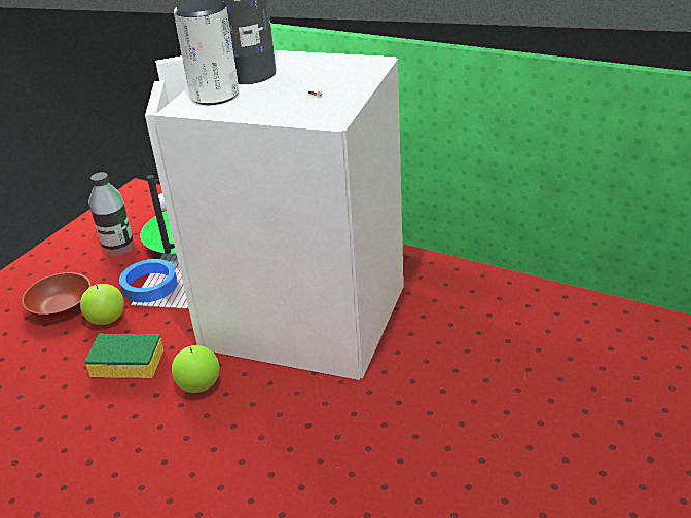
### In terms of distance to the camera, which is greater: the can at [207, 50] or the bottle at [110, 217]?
The bottle.

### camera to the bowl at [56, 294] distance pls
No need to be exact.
Roughly 138 cm.

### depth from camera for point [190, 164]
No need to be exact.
103 cm, roughly.

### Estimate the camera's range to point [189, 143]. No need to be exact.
Approximately 101 cm.

